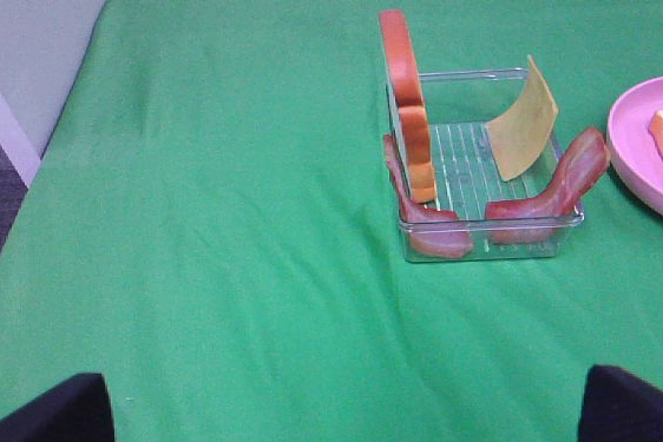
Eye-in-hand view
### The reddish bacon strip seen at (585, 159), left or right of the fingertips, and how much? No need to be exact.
Around 18 cm to the right.

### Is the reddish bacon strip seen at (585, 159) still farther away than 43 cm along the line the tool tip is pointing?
no

